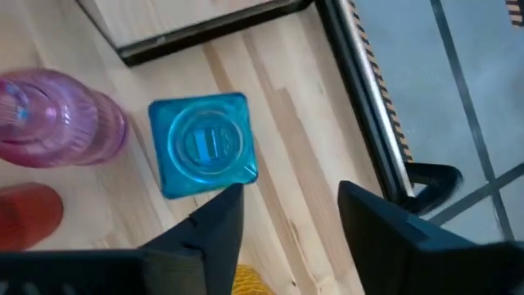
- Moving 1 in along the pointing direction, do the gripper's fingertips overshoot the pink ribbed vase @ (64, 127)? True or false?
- False
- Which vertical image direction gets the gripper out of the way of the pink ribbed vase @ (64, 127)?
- Down
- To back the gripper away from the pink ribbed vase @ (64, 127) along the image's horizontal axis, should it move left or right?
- Right
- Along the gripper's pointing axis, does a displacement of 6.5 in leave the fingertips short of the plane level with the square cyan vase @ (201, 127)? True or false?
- False
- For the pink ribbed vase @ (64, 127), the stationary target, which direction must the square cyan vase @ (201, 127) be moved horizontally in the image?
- Left
